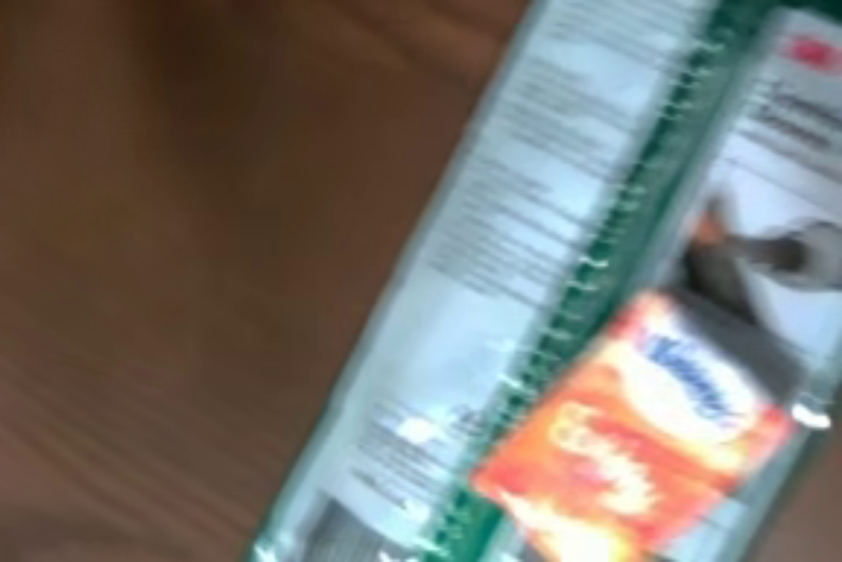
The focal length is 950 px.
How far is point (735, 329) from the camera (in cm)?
27.0
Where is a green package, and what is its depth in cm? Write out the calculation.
Location: (799, 7)
Endpoints: (441, 190), (830, 410)
Size in pixels = √((830 − 441)² + (410 − 190)²) = 447 px
Physical size ≈ 13.4 cm
Distance = focal length × physical size ÷ size in pixels = 950 × 13.4 ÷ 447 = 28.5 cm
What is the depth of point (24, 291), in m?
0.347
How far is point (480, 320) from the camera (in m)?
0.287
